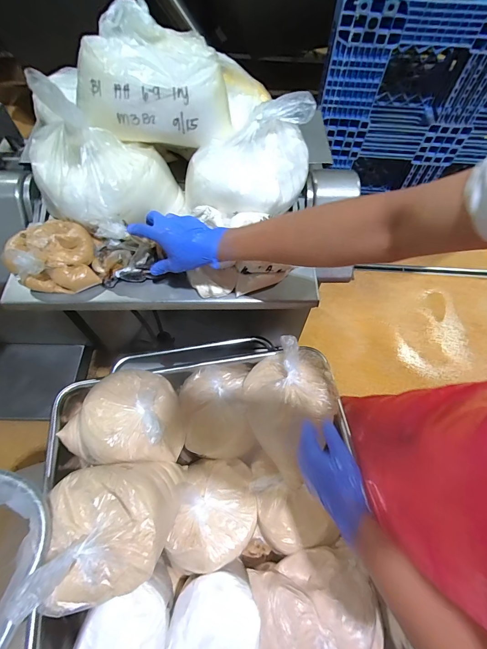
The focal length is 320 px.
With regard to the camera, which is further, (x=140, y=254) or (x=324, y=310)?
(x=324, y=310)

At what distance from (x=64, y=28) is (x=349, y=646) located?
8.618ft

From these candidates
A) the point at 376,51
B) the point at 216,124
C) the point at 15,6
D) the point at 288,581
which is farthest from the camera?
the point at 15,6

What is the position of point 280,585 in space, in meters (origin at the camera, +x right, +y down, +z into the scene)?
(0.077, 0.547, 0.678)

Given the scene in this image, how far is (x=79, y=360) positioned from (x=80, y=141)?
112.2cm

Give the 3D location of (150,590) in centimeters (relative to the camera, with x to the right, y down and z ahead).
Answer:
(-19.6, 56.2, 68.3)

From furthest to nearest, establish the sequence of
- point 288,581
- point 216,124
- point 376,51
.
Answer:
point 376,51 > point 288,581 > point 216,124

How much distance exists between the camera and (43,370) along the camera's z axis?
4.776ft

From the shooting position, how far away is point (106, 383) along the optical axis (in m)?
0.737

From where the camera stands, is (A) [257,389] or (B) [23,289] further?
(A) [257,389]

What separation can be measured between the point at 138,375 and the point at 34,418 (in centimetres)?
88.8

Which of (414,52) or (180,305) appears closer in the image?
(180,305)

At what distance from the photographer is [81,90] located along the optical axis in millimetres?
561

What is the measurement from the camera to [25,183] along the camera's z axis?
2.409ft

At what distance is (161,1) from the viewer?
143.4cm

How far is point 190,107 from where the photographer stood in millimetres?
563

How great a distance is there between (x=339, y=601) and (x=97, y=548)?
482 millimetres

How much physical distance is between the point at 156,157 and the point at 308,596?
3.012ft

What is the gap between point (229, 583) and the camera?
698mm

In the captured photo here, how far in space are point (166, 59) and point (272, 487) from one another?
34.48 inches

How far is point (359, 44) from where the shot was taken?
4.377 feet

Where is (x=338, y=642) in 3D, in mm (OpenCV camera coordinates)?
(180, 605, 615)

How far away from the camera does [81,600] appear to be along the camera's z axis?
0.537m
